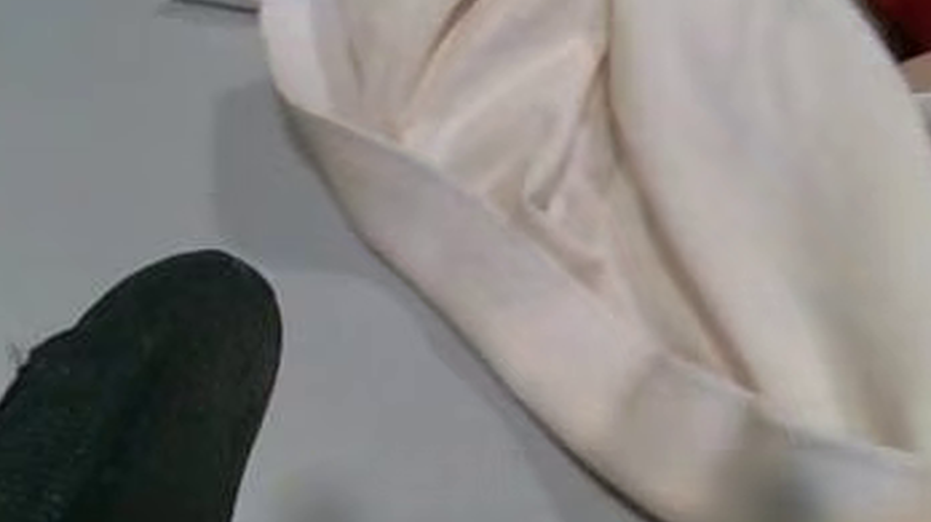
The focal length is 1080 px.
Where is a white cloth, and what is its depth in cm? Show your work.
Location: (646, 156)
Opposite edges: (486, 357), (863, 20)
Size in the image = √((863 - 486)² + (357 - 20)²) = 506 px
Actual size ≈ 12.1 cm
Distance = focal length · actual size / size in the image = 1080 · 12.1 / 506 = 25.8 cm
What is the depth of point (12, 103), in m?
0.336
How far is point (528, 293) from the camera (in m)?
0.237
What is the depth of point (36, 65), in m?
0.350
